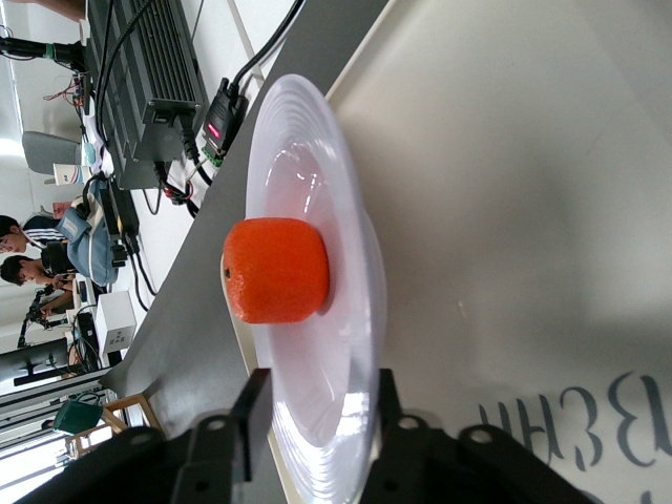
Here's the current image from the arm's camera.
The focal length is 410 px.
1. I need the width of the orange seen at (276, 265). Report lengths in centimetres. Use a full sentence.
The true width of the orange seen at (276, 265) is 5.4 cm.
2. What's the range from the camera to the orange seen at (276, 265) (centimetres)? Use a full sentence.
The camera sees the orange seen at (276, 265) at a depth of 20.4 cm.
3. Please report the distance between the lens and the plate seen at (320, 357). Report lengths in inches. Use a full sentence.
The z-distance from the camera to the plate seen at (320, 357) is 9.3 in.
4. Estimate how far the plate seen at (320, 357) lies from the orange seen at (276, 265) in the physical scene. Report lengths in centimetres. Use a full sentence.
The distance separating the orange seen at (276, 265) and the plate seen at (320, 357) is roughly 6.8 cm.
